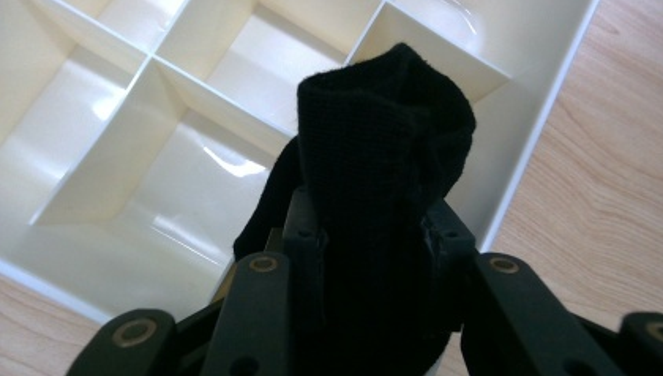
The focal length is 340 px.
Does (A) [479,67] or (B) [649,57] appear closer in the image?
(A) [479,67]

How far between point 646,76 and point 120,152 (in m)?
0.275

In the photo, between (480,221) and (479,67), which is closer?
(480,221)

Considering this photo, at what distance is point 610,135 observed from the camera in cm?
19.1

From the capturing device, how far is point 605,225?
0.603ft

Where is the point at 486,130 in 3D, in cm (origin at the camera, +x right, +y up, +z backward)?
(5.9, 2.2, -12.9)

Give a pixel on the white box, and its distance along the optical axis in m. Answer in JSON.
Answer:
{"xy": [117, 212], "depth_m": 0.146}

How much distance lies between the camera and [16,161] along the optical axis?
0.145 m

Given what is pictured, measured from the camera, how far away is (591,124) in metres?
0.190

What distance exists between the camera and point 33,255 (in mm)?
83

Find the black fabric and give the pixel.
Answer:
(385, 117)

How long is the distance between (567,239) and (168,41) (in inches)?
8.11

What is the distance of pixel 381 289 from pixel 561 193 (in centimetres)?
15.2

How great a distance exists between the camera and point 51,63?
14.7 centimetres

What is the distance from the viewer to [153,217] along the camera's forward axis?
151 mm

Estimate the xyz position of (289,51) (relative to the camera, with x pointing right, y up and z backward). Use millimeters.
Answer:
(-20, 67, -168)

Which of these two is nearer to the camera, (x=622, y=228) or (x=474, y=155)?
(x=474, y=155)

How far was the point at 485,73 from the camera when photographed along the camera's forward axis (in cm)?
13.3

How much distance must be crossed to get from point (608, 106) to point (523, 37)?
0.289 ft
